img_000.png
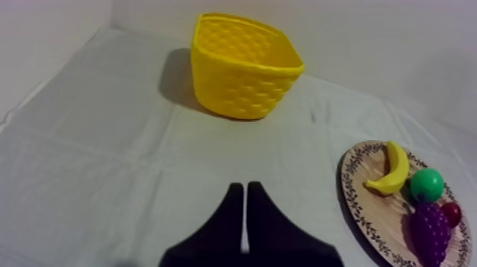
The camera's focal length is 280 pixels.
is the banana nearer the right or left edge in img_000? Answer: right
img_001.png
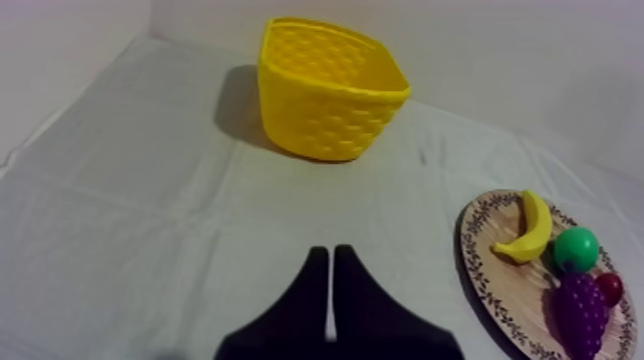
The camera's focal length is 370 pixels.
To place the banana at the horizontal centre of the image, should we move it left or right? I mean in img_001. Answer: left
